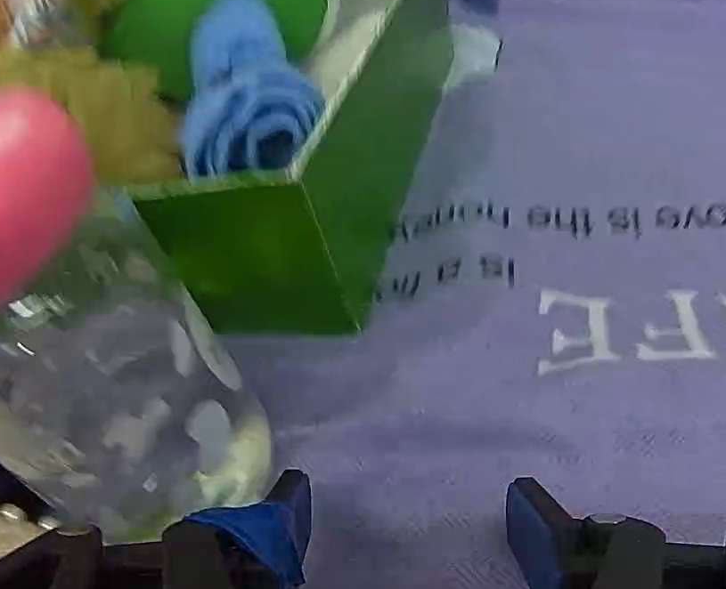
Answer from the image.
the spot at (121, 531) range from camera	15.9 centimeters
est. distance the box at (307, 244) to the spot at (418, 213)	7.2 centimeters
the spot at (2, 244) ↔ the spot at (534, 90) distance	25.9 centimeters
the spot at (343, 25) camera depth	30.1 centimeters
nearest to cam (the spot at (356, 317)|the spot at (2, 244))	The spot at (2, 244)
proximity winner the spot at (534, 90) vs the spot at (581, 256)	The spot at (581, 256)
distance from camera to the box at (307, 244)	19.7 centimeters
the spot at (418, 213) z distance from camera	25.7 centimeters
